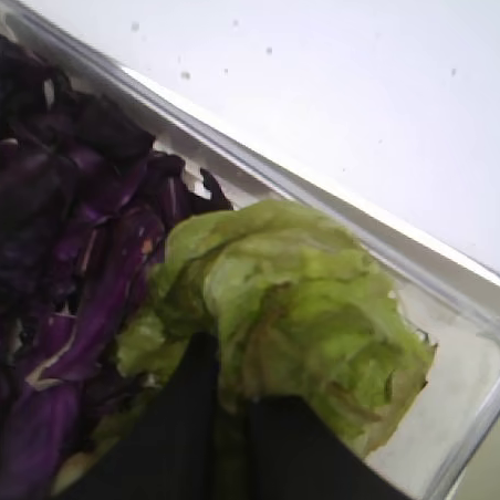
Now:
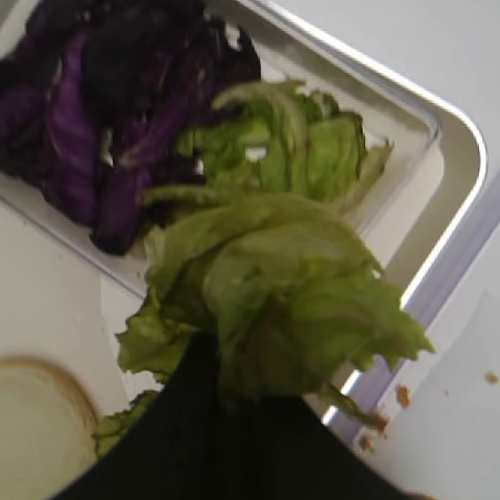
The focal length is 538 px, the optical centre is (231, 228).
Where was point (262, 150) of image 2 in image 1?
hidden
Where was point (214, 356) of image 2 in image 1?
on the gripper
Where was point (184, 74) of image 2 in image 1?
[123, 244]
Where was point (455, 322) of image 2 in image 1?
out of view
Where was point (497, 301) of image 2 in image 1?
out of view
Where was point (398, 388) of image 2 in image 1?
out of view
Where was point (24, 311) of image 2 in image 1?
out of view
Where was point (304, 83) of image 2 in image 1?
hidden
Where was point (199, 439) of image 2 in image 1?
on the gripper
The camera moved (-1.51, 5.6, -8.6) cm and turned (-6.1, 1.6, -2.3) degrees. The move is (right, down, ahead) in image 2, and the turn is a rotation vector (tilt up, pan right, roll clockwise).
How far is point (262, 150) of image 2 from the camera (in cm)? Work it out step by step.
In image 1: hidden, so can't triangulate
Depth ≈ 25.7 cm
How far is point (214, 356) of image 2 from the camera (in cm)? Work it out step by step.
In image 1: it moves with the camera, so can't triangulate
Depth ≈ 10.4 cm
